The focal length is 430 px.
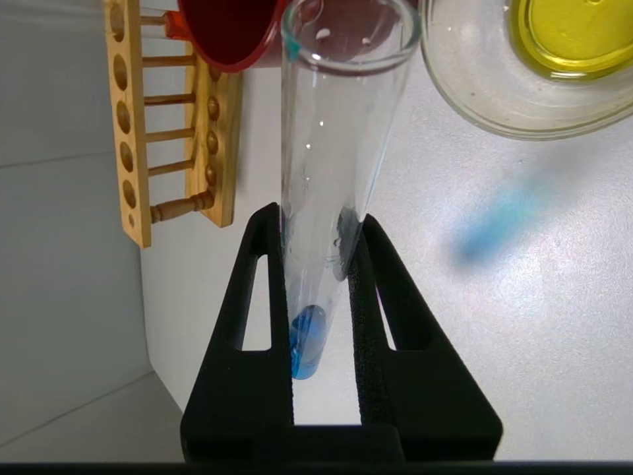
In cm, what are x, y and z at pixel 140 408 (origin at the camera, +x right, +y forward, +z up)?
(-32.5, 75.8, -31.5)

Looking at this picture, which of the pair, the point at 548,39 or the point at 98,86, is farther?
the point at 98,86

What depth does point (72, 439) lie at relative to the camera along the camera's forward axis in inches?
26.43

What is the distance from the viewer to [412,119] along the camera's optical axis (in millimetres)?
230

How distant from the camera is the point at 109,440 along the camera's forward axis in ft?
2.42

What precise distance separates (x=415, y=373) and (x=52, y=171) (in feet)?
1.73

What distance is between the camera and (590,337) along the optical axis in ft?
0.64

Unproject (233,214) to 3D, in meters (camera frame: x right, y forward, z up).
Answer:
(-0.076, 0.381, 0.021)

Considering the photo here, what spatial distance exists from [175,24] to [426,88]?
17.3 cm

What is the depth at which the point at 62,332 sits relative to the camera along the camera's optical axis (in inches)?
22.72

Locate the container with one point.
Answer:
(472,85)

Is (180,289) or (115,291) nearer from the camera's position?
(180,289)

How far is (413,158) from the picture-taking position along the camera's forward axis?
234 millimetres

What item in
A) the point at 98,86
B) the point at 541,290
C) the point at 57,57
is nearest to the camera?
the point at 541,290

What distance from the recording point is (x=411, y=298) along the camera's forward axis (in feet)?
0.32

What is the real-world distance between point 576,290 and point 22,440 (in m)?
0.75

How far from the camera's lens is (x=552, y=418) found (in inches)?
8.51

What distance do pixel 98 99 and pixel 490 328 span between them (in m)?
0.47
